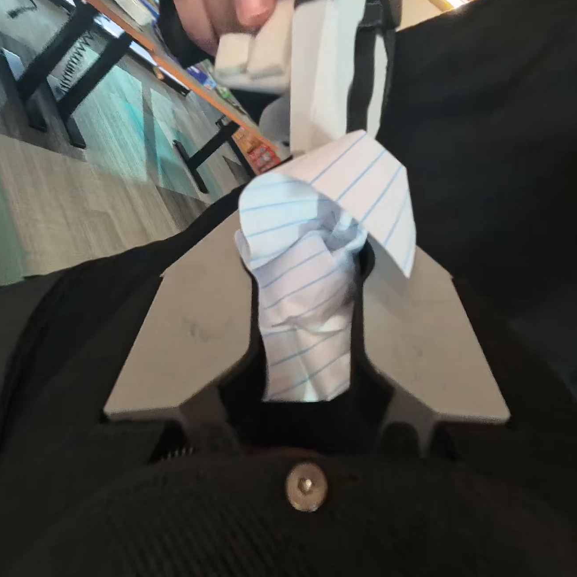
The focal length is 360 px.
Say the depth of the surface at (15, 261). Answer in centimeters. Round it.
126cm.
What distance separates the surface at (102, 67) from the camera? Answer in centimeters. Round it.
178cm.
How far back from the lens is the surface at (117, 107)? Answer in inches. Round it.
96in.
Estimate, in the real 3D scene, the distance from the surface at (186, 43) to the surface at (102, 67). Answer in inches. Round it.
83in.
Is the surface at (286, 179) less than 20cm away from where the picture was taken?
Yes.
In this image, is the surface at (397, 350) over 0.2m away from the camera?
No.
